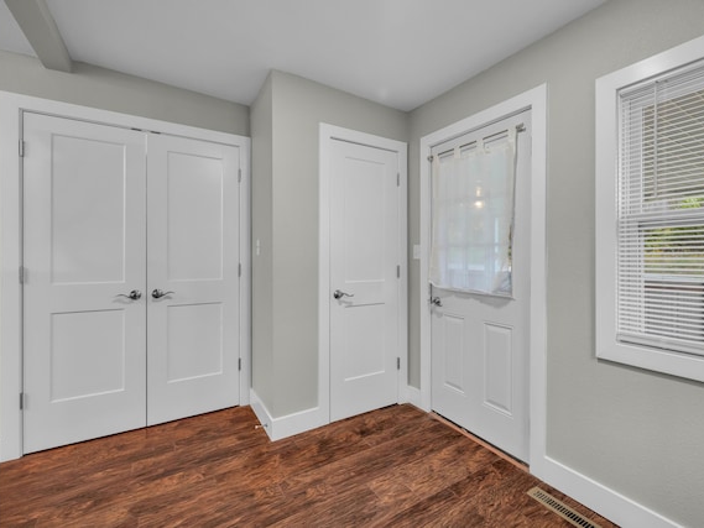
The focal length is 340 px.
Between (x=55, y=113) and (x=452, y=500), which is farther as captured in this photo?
(x=55, y=113)

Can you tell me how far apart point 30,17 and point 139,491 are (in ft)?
8.12

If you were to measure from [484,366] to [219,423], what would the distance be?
1960 mm

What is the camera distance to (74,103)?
228 cm

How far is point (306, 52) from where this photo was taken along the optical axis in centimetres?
214

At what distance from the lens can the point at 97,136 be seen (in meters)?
2.35

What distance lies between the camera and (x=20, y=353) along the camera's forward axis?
2153 millimetres

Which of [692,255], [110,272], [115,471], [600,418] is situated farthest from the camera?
[110,272]

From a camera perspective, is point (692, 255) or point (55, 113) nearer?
point (692, 255)

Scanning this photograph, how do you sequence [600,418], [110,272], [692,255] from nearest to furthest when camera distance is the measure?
[692,255] → [600,418] → [110,272]

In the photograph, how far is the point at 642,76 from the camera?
146 cm

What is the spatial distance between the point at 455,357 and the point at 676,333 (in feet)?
4.37

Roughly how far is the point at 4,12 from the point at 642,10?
10.2ft

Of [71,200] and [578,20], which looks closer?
[578,20]

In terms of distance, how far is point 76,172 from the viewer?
2290 mm

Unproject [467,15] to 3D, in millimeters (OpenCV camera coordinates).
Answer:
(603, -1296, 1759)

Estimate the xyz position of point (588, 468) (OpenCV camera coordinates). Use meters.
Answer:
(1.19, 1.03, 1.67)

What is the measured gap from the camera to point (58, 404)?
2262 mm

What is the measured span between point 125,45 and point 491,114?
2.28 meters

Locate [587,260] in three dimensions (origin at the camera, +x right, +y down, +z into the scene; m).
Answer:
(1.18, -0.02, 1.67)

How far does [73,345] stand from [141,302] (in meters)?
0.45

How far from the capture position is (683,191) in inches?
54.6

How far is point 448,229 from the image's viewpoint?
2.52 meters
